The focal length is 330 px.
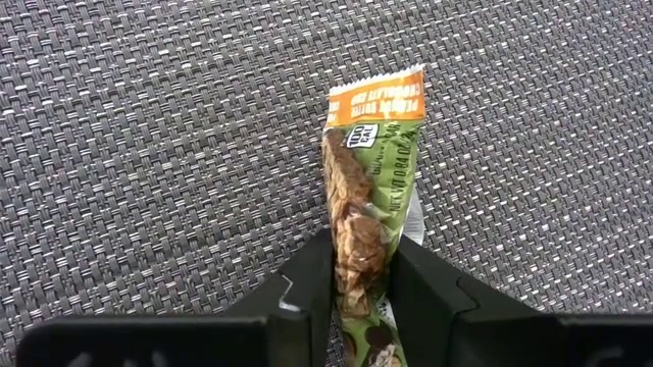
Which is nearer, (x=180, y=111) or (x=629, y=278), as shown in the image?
(x=180, y=111)

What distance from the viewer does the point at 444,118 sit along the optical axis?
0.122m

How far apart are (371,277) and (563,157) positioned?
0.098 m

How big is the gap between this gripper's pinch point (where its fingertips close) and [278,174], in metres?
0.036

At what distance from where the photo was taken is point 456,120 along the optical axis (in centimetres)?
12.2

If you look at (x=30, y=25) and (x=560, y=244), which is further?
(x=560, y=244)

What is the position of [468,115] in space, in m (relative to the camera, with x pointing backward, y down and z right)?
(-0.123, -0.027, 0.052)

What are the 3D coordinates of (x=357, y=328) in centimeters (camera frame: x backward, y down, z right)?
(-9.1, 3.9, 0.8)

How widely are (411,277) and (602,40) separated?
13.7 cm

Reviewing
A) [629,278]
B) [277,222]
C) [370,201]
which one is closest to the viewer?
[370,201]

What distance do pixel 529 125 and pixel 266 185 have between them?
4.04 inches

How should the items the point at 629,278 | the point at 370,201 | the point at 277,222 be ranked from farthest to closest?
the point at 629,278
the point at 277,222
the point at 370,201

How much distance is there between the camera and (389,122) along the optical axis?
89mm

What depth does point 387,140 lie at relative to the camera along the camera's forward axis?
88 millimetres

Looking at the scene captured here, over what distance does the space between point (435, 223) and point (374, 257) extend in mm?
41

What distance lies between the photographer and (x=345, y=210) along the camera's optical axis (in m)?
0.089

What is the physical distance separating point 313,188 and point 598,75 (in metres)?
0.127

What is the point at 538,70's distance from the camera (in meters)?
0.130

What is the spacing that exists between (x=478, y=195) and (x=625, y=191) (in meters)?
0.067

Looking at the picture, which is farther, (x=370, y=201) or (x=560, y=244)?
(x=560, y=244)

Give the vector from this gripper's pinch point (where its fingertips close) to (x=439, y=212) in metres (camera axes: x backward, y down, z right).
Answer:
(-0.010, -0.010, 0.030)

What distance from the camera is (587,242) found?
129 millimetres

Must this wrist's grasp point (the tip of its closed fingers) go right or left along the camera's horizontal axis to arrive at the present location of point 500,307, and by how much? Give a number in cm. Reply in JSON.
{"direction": "right", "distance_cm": 2.1}

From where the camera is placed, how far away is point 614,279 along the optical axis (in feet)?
0.426

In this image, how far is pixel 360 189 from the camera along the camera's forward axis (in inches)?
3.50

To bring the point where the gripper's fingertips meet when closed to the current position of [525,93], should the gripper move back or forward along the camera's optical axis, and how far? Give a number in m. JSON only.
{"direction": "forward", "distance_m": 0.018}

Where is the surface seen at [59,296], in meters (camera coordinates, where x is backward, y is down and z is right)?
(-0.098, 0.033, -0.080)
